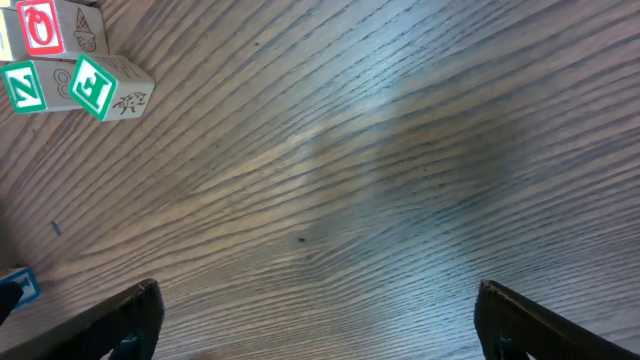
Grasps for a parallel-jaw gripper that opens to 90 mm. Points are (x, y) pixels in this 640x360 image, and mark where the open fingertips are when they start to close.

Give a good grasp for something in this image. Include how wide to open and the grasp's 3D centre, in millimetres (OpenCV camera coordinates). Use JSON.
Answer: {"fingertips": [[120, 129], [140, 48]], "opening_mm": 57, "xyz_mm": [-123, -57, 211]}

